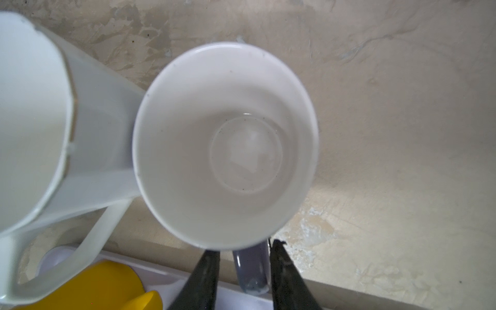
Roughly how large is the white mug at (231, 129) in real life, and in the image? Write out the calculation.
True size ≈ 8.7 cm
Endpoints: (186, 241), (264, 50)
Size in the image = sqrt((264 - 186)^2 + (241 - 50)^2) = 206 px
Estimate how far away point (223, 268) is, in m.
0.160
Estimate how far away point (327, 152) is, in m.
0.152
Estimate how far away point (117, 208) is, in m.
0.131
